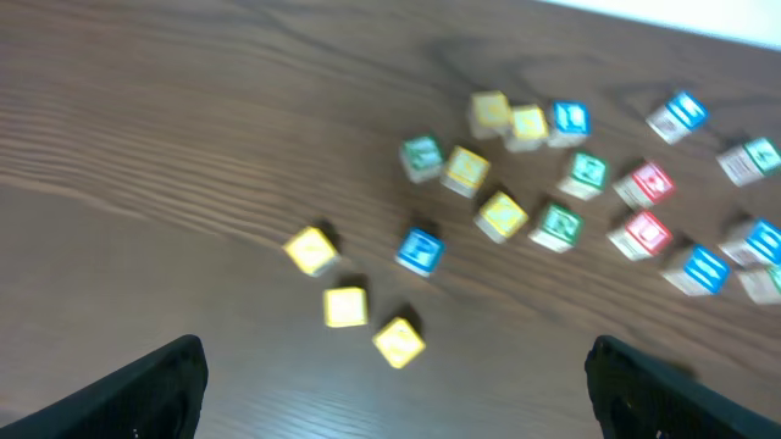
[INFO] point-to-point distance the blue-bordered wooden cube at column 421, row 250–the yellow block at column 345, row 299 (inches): 3.0
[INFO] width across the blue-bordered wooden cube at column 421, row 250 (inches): 1.4
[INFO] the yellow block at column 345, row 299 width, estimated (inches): 1.4
